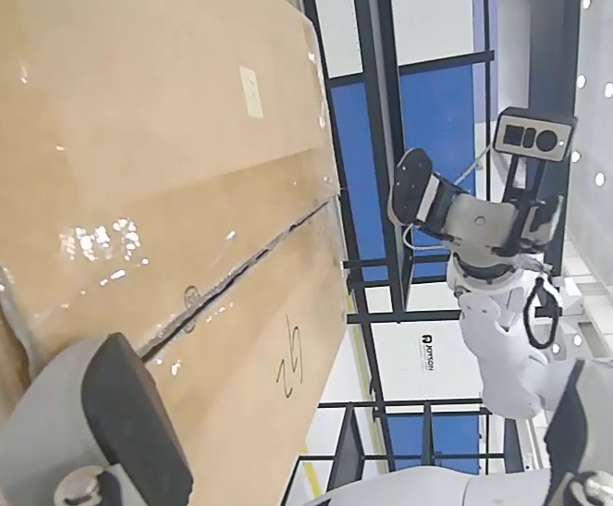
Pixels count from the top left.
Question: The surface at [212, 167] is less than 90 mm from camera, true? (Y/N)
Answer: N

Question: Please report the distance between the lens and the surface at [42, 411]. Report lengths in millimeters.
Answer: 76

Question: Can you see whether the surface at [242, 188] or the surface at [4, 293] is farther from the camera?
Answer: surface at [242, 188]

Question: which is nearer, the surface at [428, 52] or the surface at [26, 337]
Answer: surface at [26, 337]

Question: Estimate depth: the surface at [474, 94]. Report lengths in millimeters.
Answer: 2872

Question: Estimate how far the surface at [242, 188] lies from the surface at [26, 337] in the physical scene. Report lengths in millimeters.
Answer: 126

